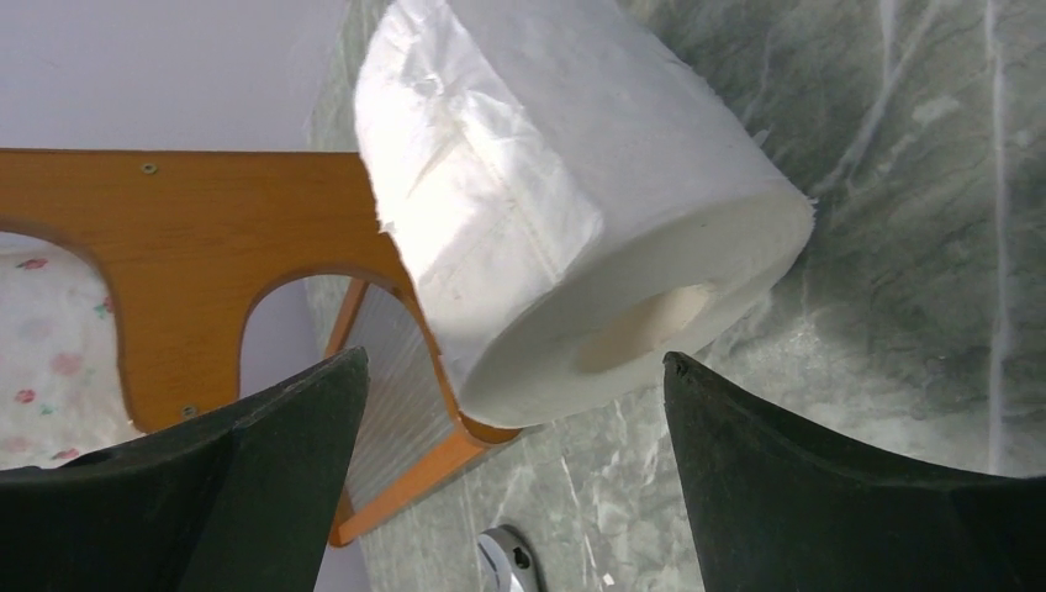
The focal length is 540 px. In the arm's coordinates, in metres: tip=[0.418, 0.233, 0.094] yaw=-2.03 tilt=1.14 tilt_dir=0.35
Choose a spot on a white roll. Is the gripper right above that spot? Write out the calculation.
White roll: pixel (597, 221)
Going straight down, the gripper lands at: (704, 322)
Gap right in the image ~ 0.048 m (as if seen from straight overhead; perspective puts the point's pixel left of the landing spot)
Gap up in the image ~ 0.041 m
Image right, in the arm's axes = (cos(yaw), sin(yaw)) = (cos(-2.03), sin(-2.03)) = (-0.443, -0.896)
Image up, in the arm's axes = (-sin(yaw), cos(yaw)) = (0.896, -0.443)
Move = gap right * image right + gap up * image up = 0.048 * (-0.443, -0.896) + 0.041 * (0.896, -0.443) = (0.015, -0.061) m
New position = tip + move = (0.418, 0.233) + (0.015, -0.061) = (0.433, 0.172) m
Distance to move = sqrt(0.015**2 + (-0.061)**2) = 0.063 m
Lined up (within 0.02 m)? 0.063 >= 0.02, so no
